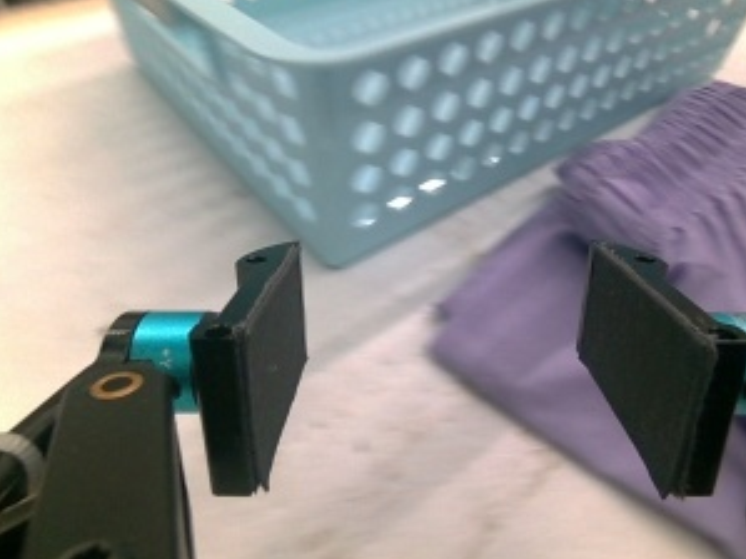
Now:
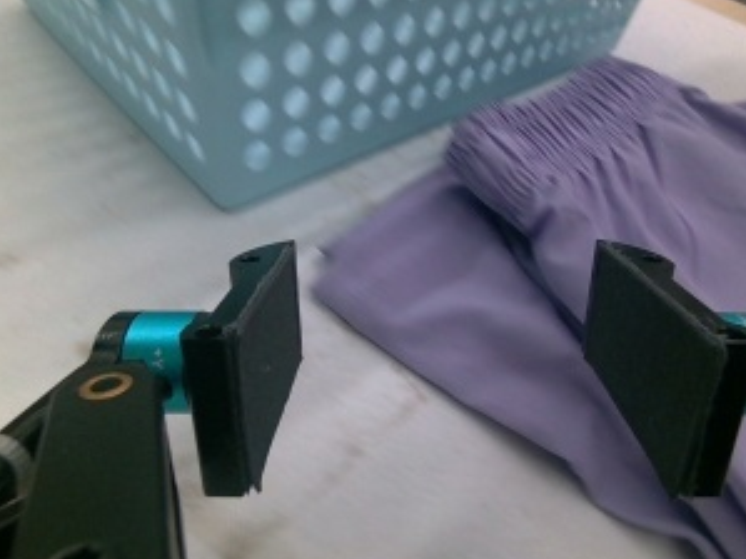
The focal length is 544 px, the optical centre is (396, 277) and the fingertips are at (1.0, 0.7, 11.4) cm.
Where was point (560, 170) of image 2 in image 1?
[679, 215]
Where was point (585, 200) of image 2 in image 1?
[707, 246]
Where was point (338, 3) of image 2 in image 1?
[449, 65]
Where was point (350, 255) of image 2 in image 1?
[466, 312]
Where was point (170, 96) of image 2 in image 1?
[284, 161]
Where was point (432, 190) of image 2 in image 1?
[543, 238]
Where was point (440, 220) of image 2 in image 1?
[556, 272]
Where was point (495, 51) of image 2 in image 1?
[597, 89]
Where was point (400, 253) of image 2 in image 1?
[518, 309]
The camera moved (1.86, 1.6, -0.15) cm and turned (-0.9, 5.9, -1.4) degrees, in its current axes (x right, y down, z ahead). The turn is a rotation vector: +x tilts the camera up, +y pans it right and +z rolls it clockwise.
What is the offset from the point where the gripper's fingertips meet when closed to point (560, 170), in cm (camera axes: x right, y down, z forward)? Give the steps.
Match in image 1: (679, 215)
Lens distortion: small
With the camera's turn undone = (679, 215) rotated by (0.9, -5.9, 1.4) degrees = (613, 215)
Disparity in x = 613 − 560 = 53 px
Pixels from centre = 613 − 396 = 217 px
Depth = (focal length × move right − pixels from centre × move ahead) ÷ disparity = (544 × 1.86 − 217 × (-0.15)) ÷ 53 = (1011.84 − (-32.55)) ÷ 53 = 1044.39 ÷ 53 = 19.7 cm
Right of the camera = (x − centre x) × depth ÷ focal length = (560 − 396) × 19.7 ÷ 544 = 5.9 cm
Down from the camera = (y − centre y) × depth ÷ focal length = (170 − 277) × 19.7 ÷ 544 = -3.9 cm
Offset = (right, down, depth) − fingertips = (5.9, -3.9, 19.7) − (1.0, 0.7, 11.4) = (4.9, -4.6, 8.3) cm
Between the fingers? no
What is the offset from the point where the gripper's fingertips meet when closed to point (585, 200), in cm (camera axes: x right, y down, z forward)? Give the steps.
Match in image 1: (707, 246)
Lens distortion: small
With the camera's turn undone = (707, 246) rotated by (0.9, -5.9, 1.4) degrees = (638, 246)
Disparity in x = 638 − 585 = 53 px
Pixels from centre = 638 − 396 = 242 px
Depth = (focal length × move right − pixels from centre × move ahead) ÷ disparity = (544 × 1.86 − 242 × (-0.15)) ÷ 53 = (1011.84 − (-36.3)) ÷ 53 = 1048.14 ÷ 53 = 19.8 cm
Right of the camera = (x − centre x) × depth ÷ focal length = (585 − 396) × 19.8 ÷ 544 = 6.9 cm
Down from the camera = (y − centre y) × depth ÷ focal length = (200 − 277) × 19.8 ÷ 544 = -2.8 cm
Offset = (right, down, depth) − fingertips = (6.9, -2.8, 19.8) − (1.0, 0.7, 11.4) = (5.9, -3.5, 8.4) cm
Between the fingers? no
